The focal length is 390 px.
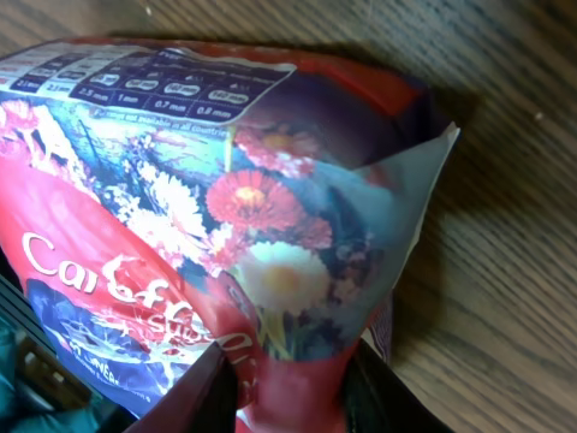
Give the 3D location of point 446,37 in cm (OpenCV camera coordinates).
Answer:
(3.6, -4.0, 8.7)

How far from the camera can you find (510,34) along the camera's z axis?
0.267ft

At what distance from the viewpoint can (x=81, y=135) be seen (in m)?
0.080

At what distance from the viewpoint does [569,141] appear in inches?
3.39

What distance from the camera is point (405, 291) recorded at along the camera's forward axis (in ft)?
0.421

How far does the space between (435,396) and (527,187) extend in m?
0.091

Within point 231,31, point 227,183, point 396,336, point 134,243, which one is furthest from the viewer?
point 396,336

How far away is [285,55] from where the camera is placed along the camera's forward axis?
0.307 ft

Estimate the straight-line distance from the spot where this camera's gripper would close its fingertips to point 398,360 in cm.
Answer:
6.9

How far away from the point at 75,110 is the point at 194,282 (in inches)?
1.70

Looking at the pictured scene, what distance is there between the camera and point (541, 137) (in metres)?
0.088

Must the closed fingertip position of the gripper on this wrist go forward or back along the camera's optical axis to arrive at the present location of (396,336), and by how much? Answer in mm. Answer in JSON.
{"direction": "forward", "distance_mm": 46}

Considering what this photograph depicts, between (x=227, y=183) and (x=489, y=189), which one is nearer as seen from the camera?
(x=227, y=183)

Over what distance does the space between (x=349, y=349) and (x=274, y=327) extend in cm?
1.6

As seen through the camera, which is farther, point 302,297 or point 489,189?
point 489,189

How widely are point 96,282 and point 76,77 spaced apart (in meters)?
0.050

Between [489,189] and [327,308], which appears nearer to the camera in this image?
[327,308]

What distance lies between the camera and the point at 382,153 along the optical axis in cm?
6.4

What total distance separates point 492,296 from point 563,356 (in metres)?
0.027

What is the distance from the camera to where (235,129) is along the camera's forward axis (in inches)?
2.66

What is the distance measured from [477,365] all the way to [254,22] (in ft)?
0.422

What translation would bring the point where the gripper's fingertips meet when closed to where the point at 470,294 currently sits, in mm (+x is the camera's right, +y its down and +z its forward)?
(55, -11, 23)

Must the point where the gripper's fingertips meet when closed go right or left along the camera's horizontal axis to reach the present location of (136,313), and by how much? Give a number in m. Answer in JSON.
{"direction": "left", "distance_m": 0.039}

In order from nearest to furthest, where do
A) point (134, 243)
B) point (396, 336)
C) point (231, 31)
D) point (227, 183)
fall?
point (227, 183), point (134, 243), point (231, 31), point (396, 336)

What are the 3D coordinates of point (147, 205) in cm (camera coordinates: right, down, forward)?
(-2.9, -0.2, 7.9)

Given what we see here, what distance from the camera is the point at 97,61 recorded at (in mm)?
95

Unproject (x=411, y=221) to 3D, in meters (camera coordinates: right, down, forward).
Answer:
(0.021, 0.001, 0.068)
